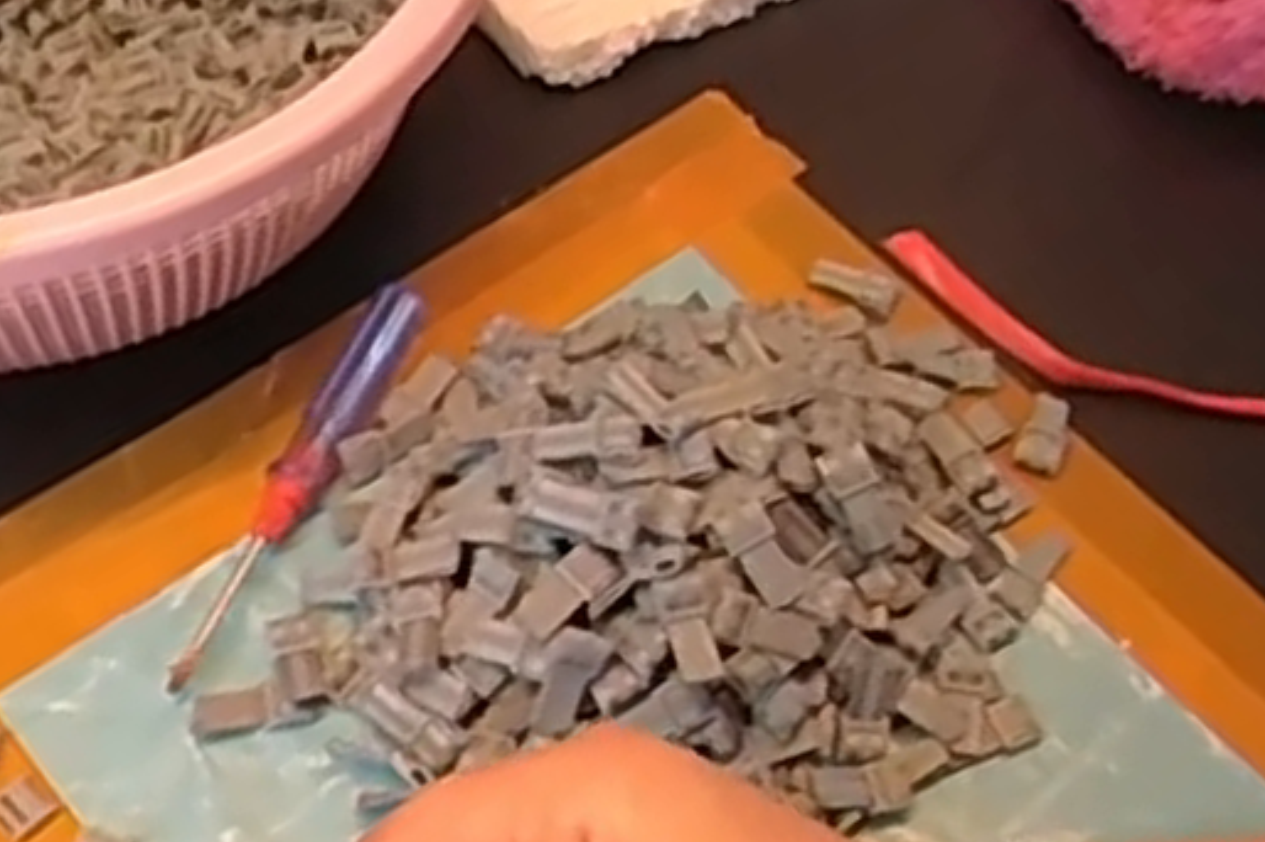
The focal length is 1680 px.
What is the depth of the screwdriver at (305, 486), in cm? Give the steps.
Opposite edges: (415, 289), (167, 688)
True span across the view ≈ 11.9 cm
Span in the image = sqrt((415 - 167)^2 + (688 - 289)^2) = 470 px
Distance from the camera = focal length * true span / span in the image = 1680 * 11.9 / 470 = 42.5 cm
